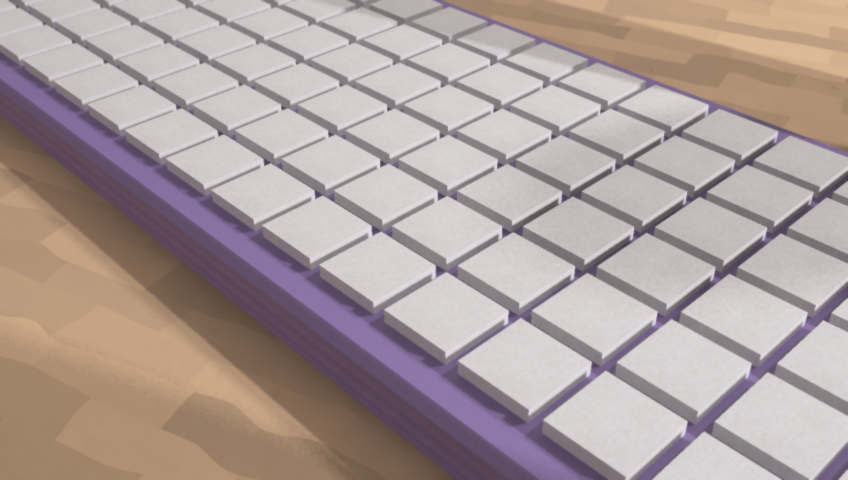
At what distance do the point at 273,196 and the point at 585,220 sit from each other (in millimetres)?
67

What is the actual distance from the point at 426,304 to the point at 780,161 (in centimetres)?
9.4

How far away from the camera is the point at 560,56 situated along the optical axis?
0.849 feet

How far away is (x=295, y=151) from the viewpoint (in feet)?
0.727

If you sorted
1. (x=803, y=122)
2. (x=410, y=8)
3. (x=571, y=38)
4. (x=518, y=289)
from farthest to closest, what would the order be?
(x=571, y=38) → (x=410, y=8) → (x=803, y=122) → (x=518, y=289)

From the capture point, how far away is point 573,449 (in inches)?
5.73

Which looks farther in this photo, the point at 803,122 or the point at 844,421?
the point at 803,122

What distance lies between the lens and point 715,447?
0.143 metres

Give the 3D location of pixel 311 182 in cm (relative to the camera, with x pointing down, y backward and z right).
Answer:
(-1.3, -21.0, -2.5)

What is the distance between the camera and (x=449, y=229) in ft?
0.628

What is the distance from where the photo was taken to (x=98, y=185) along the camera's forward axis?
22.9 cm

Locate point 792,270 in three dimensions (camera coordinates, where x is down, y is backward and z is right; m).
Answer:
(0.006, -0.179, 0.070)

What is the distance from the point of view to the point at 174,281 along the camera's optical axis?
0.676 ft

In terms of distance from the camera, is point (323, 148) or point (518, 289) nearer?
point (518, 289)

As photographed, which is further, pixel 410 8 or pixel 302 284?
pixel 410 8

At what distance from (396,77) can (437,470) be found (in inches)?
4.76

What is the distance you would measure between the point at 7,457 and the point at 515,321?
0.094 m

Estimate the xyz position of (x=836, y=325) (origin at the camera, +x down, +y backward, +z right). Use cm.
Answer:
(1.5, -16.9, 7.4)

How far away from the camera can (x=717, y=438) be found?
5.85 inches

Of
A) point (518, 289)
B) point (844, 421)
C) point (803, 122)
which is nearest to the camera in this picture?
point (844, 421)

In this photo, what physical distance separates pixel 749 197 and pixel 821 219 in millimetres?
15

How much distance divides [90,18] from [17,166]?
0.061 metres

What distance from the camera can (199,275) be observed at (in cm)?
20.8
